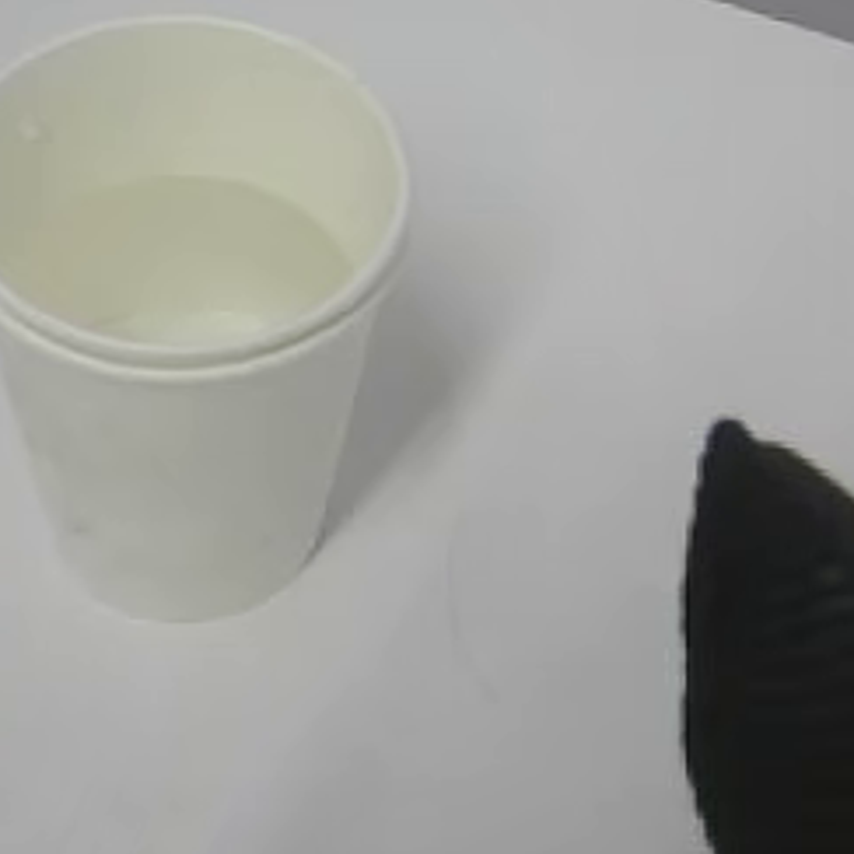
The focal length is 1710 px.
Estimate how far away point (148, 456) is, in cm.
26.9
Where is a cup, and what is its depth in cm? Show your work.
Location: (176, 187)
Endpoints: (122, 23), (301, 565)
Size in pixels = √((301 - 122)² + (565 - 23)²) = 571 px
Real size ≈ 10.2 cm
Depth = focal length × real size / size in pixels = 1710 × 10.2 / 571 = 30.5 cm
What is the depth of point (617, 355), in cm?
35.7
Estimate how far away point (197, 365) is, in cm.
25.1
